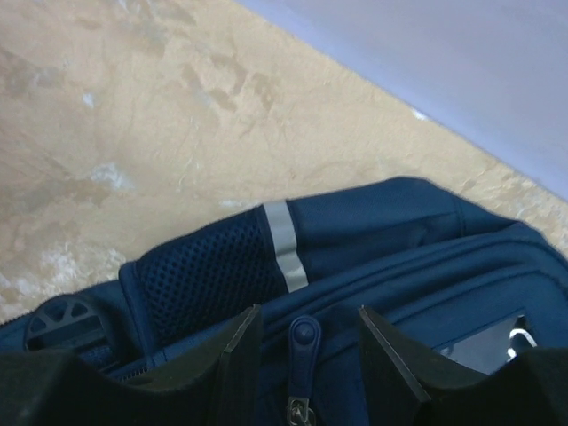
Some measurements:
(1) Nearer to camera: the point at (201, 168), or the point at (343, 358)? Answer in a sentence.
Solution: That would be the point at (343, 358).
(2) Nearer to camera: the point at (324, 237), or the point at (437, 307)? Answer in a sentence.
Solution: That would be the point at (437, 307).
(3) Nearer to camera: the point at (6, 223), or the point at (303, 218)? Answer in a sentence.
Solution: That would be the point at (303, 218).
